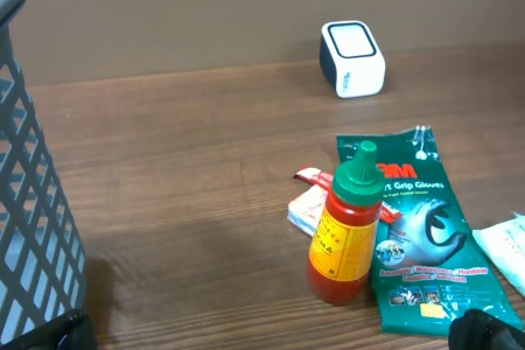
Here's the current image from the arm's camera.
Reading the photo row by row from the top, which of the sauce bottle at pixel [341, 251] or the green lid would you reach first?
The green lid.
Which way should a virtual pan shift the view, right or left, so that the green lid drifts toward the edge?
Left.
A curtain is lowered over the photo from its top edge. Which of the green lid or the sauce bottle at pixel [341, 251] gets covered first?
The green lid.
